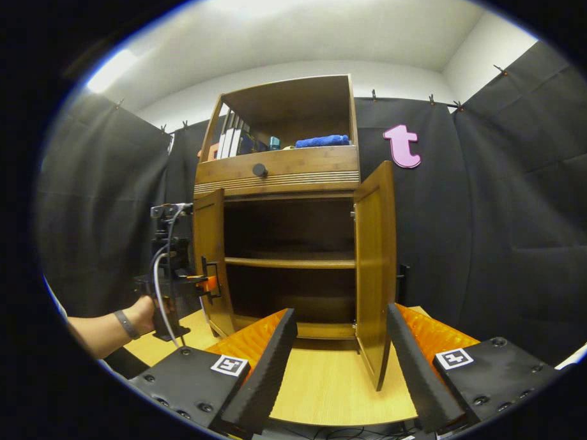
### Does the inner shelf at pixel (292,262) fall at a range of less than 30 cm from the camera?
no

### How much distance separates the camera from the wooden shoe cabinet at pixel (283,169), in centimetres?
About 61.4 cm from the camera.

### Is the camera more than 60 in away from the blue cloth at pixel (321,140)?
no

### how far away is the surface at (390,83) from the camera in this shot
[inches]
About 42.1 in from the camera.

